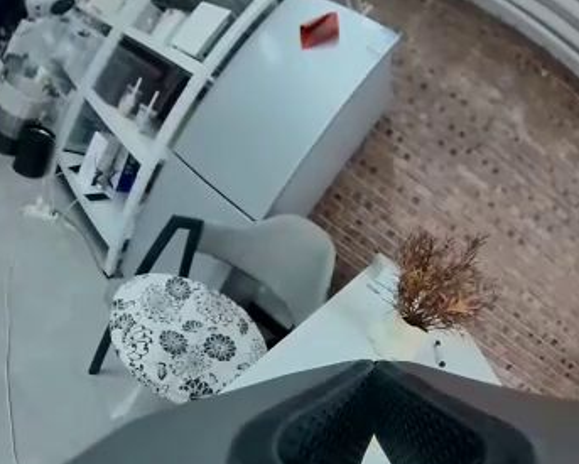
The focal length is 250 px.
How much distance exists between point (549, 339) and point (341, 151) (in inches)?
66.60

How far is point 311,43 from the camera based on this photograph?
0.846 meters

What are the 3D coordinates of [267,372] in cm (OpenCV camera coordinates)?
(-3.0, 15.0, 26.6)

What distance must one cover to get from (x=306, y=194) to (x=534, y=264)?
4.418 ft

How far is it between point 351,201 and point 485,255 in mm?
832

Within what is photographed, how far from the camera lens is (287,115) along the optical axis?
894 millimetres

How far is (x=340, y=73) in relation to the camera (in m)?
0.819

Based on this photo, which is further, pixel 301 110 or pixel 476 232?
pixel 476 232

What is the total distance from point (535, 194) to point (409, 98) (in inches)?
37.41

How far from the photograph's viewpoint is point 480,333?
3.752ft

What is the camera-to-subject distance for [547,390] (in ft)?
3.078

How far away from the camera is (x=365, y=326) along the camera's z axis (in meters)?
0.504

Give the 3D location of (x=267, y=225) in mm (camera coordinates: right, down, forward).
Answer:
(-78, -24, 927)

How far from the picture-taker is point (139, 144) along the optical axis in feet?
3.623

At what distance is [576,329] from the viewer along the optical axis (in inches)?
34.42

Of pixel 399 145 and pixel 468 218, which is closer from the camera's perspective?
pixel 468 218

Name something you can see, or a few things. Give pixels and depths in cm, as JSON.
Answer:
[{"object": "grey fridge", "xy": [274, 113], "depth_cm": 91.1}]

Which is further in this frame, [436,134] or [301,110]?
[436,134]
